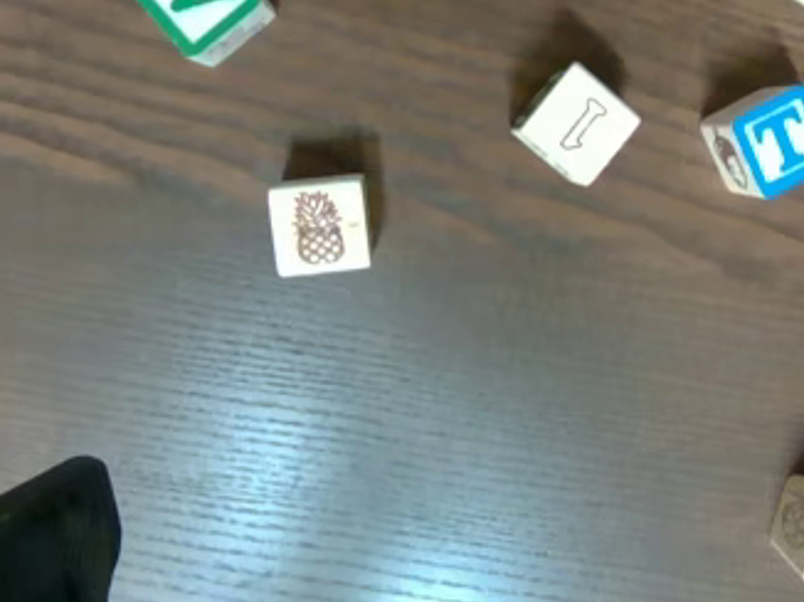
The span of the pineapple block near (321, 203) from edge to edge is 3.1 centimetres.
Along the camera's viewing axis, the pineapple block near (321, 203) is 26.0 centimetres out.
